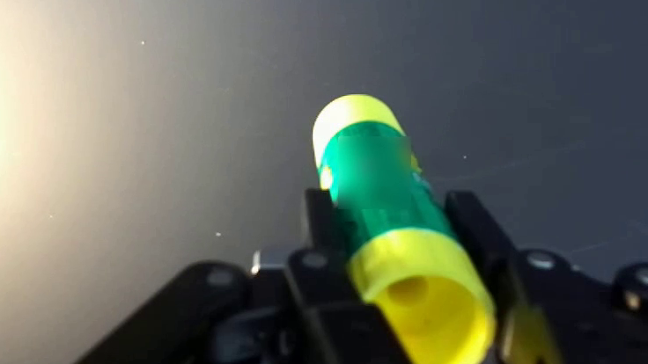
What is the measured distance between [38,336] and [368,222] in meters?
0.321

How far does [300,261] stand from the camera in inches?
5.04

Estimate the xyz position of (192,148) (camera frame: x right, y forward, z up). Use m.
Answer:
(-0.071, 0.344, 0.018)

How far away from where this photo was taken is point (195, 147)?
34.4 centimetres

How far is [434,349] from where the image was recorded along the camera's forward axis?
14.5 cm

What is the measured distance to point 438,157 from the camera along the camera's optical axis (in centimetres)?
34.1

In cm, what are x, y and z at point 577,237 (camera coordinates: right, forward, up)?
(13.3, 35.4, -2.9)

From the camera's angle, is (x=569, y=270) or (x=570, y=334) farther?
(x=569, y=270)

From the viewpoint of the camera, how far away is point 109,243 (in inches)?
14.51

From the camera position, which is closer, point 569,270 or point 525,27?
point 569,270

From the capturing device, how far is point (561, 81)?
1.061 feet

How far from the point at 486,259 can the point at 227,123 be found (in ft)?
0.727

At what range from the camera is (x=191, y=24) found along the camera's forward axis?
1.046 feet

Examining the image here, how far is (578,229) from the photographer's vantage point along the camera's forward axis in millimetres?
352

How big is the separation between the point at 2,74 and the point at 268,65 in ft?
0.473

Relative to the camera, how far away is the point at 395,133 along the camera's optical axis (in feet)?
0.643

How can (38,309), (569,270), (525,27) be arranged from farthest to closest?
(38,309) > (525,27) > (569,270)

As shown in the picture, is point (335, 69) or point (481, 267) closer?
point (481, 267)

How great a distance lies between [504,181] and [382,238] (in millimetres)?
216

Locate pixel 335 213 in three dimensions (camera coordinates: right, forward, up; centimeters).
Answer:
(0.3, 15.4, -0.7)

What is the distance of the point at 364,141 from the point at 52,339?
0.298 m

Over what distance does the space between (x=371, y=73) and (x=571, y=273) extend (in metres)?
0.210

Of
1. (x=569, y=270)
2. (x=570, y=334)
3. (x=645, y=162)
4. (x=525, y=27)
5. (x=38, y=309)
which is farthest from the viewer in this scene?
(x=38, y=309)
